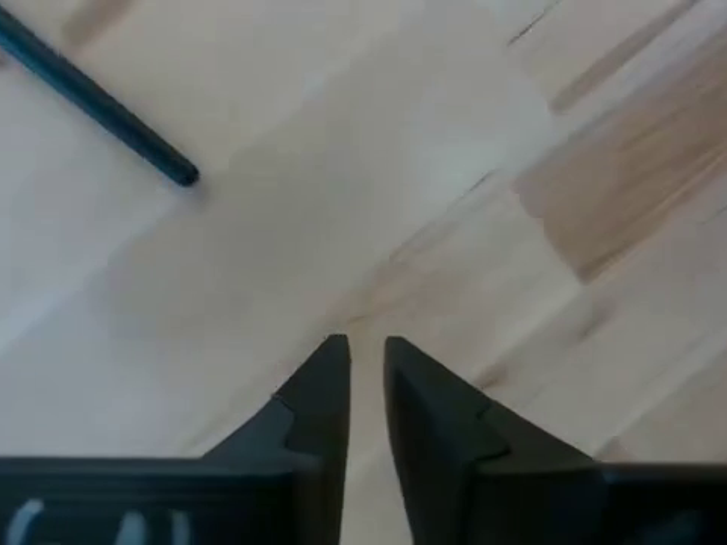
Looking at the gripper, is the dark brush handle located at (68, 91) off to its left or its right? left
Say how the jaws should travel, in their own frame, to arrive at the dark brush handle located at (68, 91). 0.071 m left / 0.057 m up / 0.026 m forward
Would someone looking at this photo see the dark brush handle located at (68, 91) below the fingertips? no
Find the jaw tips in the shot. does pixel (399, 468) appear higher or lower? lower
